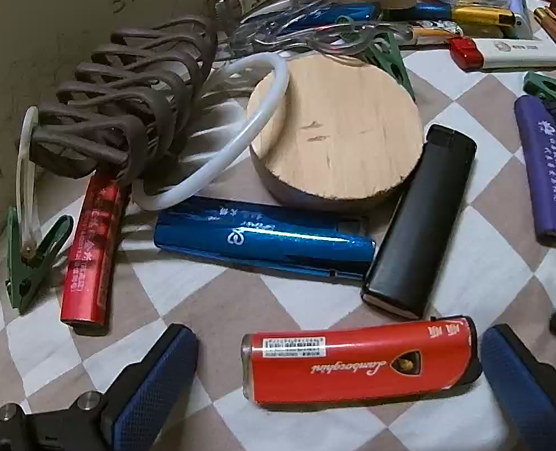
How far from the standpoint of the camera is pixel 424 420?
0.284 ft

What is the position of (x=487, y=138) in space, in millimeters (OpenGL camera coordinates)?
(92, 40, -128)

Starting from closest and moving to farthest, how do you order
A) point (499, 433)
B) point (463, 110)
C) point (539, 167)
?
point (499, 433) → point (539, 167) → point (463, 110)

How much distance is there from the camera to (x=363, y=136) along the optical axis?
11.6cm

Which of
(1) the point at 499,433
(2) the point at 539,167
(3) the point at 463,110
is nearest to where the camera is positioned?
(1) the point at 499,433

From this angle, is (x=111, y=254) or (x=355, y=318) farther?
(x=111, y=254)

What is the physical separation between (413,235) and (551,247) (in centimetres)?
6.1

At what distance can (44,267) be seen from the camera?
4.86 inches

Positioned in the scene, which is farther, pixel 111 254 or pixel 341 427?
pixel 111 254

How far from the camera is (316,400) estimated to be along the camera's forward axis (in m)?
0.091

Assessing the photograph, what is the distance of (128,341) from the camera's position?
113 millimetres

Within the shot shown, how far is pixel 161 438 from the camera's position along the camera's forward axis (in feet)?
0.312

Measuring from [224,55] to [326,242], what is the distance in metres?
0.105

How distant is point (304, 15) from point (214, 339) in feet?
0.504

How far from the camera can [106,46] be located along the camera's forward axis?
0.405 ft

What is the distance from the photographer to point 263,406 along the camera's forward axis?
0.097 m

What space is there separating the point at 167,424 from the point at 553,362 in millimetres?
136

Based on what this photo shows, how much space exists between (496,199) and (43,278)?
0.196 m

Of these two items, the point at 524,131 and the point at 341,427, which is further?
the point at 524,131

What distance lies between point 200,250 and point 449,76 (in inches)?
5.69

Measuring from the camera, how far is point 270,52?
0.422 ft

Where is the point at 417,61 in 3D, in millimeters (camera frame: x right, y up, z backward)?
(70, 87, -154)

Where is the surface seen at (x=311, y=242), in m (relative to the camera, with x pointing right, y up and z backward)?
(0.011, -0.006, -0.111)
